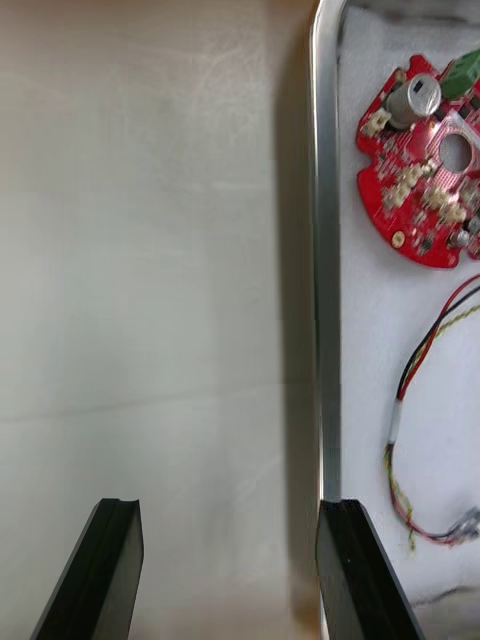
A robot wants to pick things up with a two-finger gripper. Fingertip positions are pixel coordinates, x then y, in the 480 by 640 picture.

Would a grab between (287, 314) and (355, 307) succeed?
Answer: Yes

